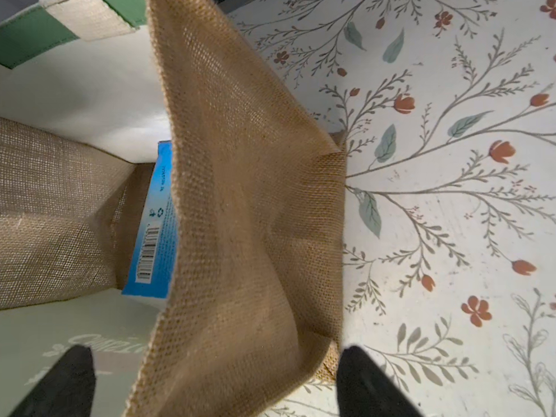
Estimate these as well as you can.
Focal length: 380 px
Pixel 325,218 — depth in cm? Digits only.
30.9
What distance is pixel 256,347 from the camera at in cm? Digits only.
20.1
Depth reading at pixel 555,116 in cm? Digits only.
29.0
What's the depth of pixel 248,408 in this frame in cm? Digits only.
18.4
Report the depth value at pixel 251,69. Give it in cm. Digits only.
18.9
